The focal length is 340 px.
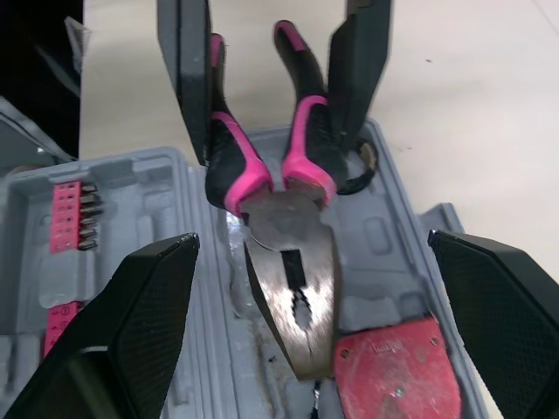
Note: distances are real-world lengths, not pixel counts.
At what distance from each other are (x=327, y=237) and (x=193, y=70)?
0.066 meters

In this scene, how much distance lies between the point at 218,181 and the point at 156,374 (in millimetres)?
66

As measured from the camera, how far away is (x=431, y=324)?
0.179 metres

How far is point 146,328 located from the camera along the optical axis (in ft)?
0.215

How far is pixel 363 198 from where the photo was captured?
0.219 m

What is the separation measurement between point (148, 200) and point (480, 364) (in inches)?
7.81

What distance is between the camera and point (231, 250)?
20.7 cm

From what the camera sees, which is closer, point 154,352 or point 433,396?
point 154,352

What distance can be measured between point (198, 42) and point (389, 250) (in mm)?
154

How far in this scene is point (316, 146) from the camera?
120mm

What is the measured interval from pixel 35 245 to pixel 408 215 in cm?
22.9

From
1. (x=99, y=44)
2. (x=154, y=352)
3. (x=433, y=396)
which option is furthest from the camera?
(x=99, y=44)

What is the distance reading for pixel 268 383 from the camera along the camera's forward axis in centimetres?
17.8

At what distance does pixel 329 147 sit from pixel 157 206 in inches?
5.44

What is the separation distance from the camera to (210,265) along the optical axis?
19.8 centimetres

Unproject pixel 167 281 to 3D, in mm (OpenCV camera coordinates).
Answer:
(-26, 16, 77)

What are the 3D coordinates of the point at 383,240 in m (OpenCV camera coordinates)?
(0.061, 0.018, 0.208)

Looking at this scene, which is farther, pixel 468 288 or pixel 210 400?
pixel 210 400

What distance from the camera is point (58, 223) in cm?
20.7

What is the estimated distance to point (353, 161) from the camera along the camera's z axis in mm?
228

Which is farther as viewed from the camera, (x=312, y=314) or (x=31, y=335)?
(x=31, y=335)

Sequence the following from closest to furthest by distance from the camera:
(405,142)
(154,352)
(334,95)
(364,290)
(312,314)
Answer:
1. (154,352)
2. (312,314)
3. (334,95)
4. (364,290)
5. (405,142)

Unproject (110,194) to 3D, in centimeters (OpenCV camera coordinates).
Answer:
(-11.2, -1.0, 22.5)
